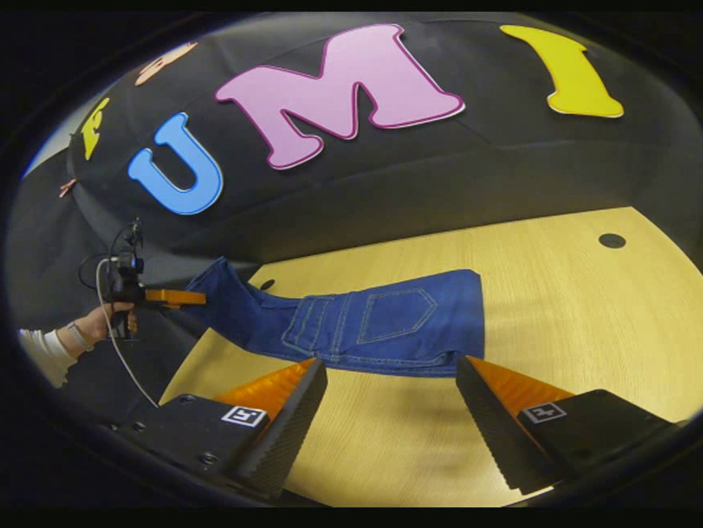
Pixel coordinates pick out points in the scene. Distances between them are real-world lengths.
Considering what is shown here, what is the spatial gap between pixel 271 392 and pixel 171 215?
0.844 meters

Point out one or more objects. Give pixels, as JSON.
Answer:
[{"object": "cable", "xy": [110, 333]}, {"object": "white sleeve", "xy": [46, 349]}, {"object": "back pocket", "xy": [394, 312]}]

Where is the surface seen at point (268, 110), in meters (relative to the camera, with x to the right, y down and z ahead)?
(-0.169, -0.338, 0.419)

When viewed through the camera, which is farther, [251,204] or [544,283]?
[251,204]

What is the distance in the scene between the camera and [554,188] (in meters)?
0.399

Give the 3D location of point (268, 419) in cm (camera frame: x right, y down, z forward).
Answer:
(-3.2, 6.2, 7.8)

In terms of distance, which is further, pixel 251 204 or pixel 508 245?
pixel 251 204

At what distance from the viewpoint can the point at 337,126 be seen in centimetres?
42.6

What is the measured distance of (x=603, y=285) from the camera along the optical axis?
266 mm

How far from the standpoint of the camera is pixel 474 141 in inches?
15.20

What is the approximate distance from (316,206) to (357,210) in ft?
0.304

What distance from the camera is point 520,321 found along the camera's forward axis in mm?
306

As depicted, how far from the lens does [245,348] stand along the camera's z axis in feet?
1.818

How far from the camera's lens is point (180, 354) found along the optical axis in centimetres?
108.7

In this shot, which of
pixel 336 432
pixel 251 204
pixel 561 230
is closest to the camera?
pixel 336 432

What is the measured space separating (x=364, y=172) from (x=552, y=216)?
41.4 centimetres

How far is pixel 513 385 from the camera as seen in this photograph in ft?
0.299

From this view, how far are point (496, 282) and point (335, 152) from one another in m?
0.392
